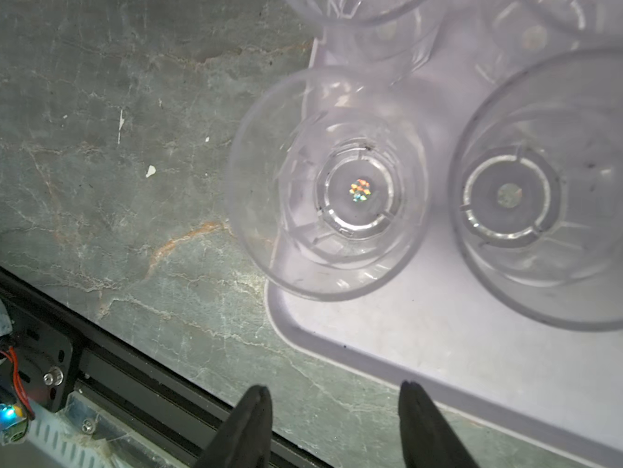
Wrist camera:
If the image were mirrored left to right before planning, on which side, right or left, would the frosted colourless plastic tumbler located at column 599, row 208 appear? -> left
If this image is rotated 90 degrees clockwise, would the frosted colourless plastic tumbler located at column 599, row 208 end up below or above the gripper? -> below
